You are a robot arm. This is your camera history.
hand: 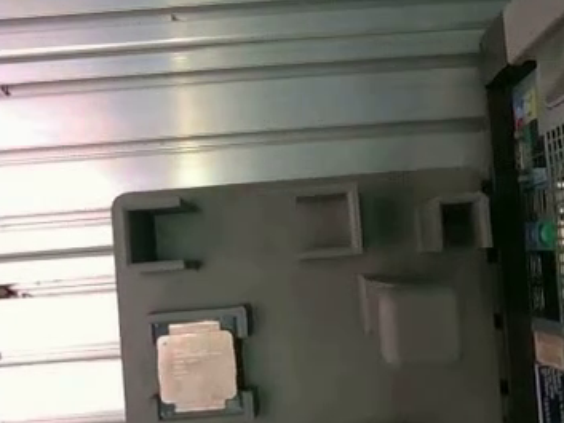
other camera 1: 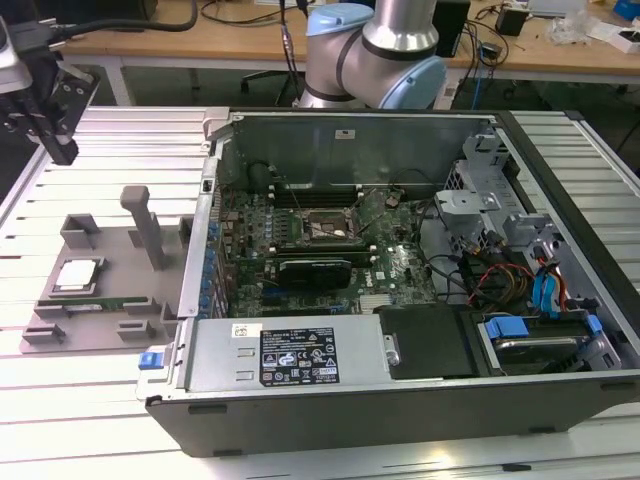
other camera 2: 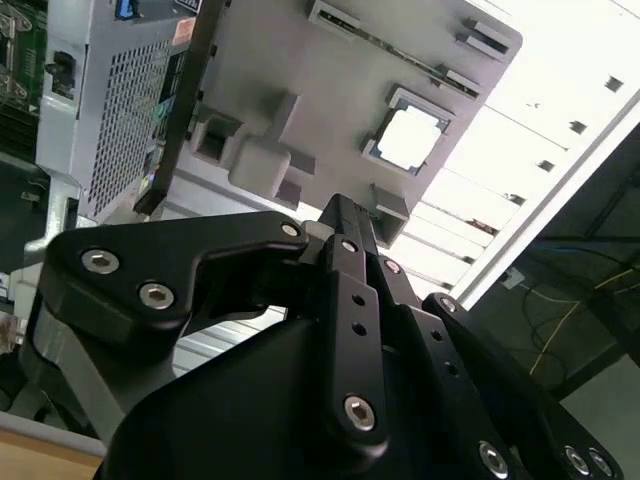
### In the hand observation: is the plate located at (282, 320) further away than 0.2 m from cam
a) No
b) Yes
b

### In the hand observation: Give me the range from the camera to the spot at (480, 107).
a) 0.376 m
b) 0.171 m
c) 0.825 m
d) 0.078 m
a

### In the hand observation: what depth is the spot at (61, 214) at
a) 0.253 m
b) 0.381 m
b

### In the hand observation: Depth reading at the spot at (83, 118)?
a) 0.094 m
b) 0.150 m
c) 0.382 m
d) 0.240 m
c

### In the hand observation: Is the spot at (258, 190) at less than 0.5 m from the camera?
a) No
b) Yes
b

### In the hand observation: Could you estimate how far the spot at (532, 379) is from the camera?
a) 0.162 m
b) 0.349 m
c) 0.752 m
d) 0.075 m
b

